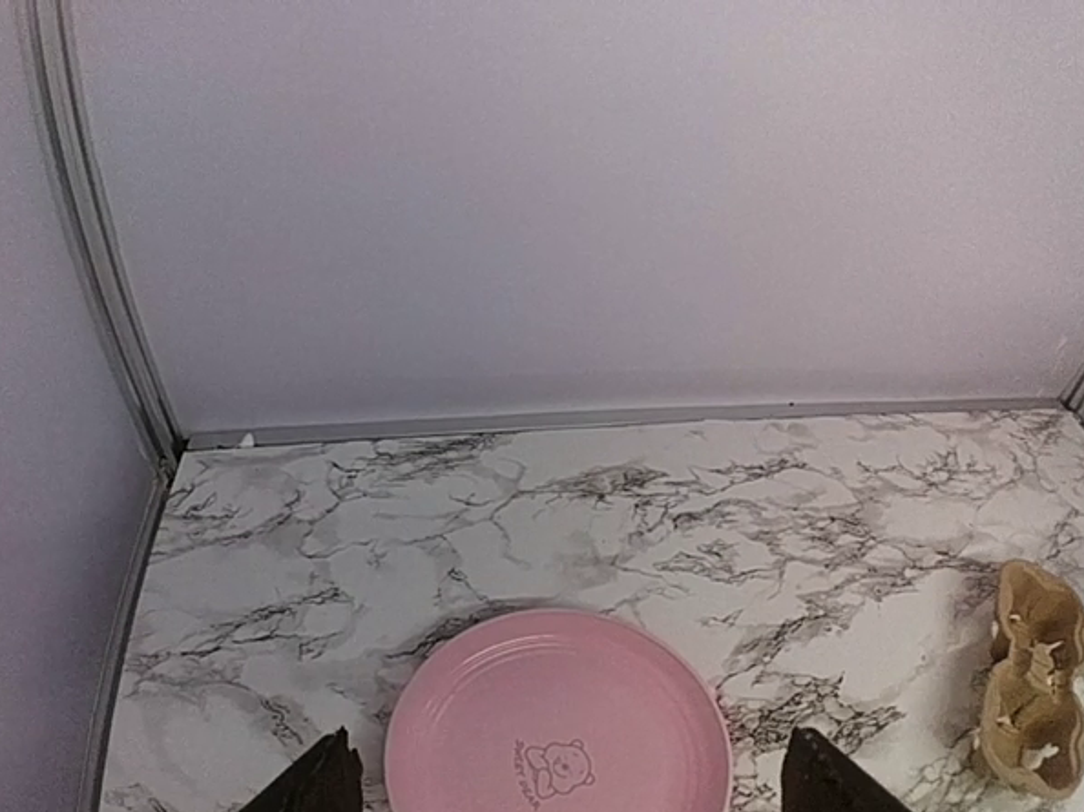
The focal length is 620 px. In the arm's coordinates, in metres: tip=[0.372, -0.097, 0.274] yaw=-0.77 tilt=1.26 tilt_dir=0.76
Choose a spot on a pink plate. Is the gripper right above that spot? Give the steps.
Pink plate: pixel (559, 747)
Going straight down, the gripper lands: below the picture
Offset right in the picture ≈ 0.023 m
Offset up in the picture ≈ 0.099 m
Picture right, in the arm's axes = (cos(yaw), sin(yaw)) = (cos(-0.77), sin(-0.77)) = (0.718, -0.696)
Picture up, in the arm's axes = (-sin(yaw), cos(yaw)) = (0.696, 0.718)
Move = offset right · picture right + offset up · picture up = 0.023 · (0.718, -0.696) + 0.099 · (0.696, 0.718) = (0.085, 0.055) m
New position = tip + move = (0.372, -0.097) + (0.085, 0.055) = (0.457, -0.042) m
Length of the move = √(0.085² + 0.055²) = 0.101 m
Lined up (within 0.02 m)? 0.101 ≥ 0.02, so no
